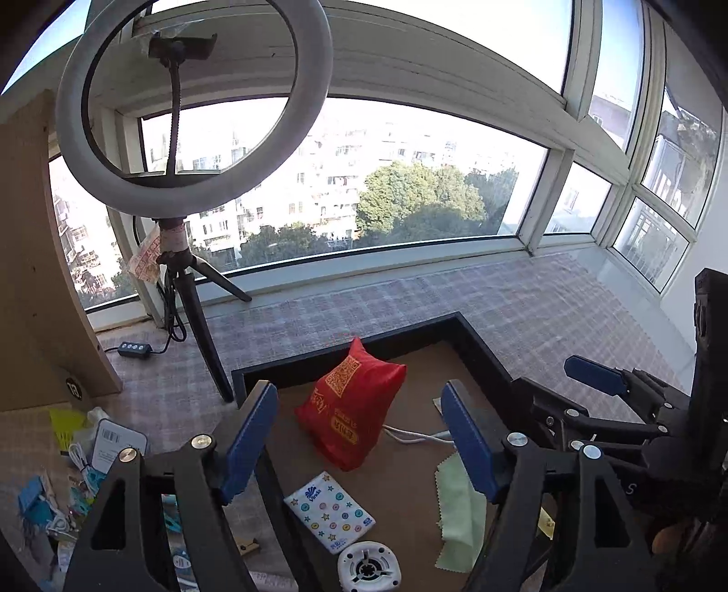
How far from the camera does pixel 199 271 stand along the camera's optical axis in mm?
290

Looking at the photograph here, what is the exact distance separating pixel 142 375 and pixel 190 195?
10.77 inches

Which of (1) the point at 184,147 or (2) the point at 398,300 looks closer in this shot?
(1) the point at 184,147

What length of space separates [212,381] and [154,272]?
0.526ft

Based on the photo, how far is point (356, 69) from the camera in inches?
9.60

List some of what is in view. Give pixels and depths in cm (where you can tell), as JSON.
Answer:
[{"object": "red pouch", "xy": [351, 405], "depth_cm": 25.2}, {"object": "ring light", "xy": [196, 109]}, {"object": "tissue pack", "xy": [330, 510], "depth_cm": 20.9}, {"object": "white round gadget", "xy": [369, 569]}]

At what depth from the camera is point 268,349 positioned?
37.3 cm

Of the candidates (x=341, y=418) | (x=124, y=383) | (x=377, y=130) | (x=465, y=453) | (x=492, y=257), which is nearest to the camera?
(x=465, y=453)

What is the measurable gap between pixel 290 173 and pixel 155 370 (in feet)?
1.151

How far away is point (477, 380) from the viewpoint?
14.36 inches

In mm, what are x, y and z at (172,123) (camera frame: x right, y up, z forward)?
(-159, 157, 157)

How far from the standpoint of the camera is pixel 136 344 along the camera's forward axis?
320mm

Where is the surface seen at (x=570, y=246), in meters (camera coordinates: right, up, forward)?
(0.806, 0.237, 0.826)

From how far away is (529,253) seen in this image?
69.4 centimetres

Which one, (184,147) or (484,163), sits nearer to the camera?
(184,147)

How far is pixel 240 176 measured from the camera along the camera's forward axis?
212 mm

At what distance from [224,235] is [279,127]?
0.822ft

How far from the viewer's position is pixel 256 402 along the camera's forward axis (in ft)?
0.310
